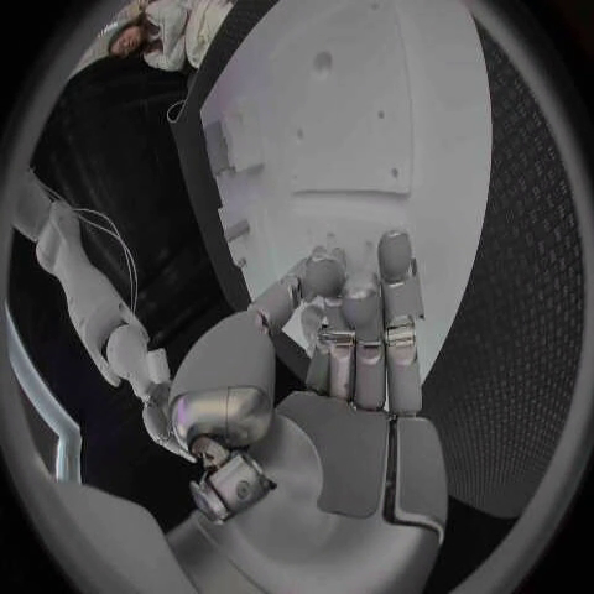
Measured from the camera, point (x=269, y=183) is 174 millimeters away.
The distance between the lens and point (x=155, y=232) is 596 millimeters.
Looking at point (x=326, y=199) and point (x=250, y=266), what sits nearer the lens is point (x=326, y=199).
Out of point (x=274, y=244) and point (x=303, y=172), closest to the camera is point (x=303, y=172).
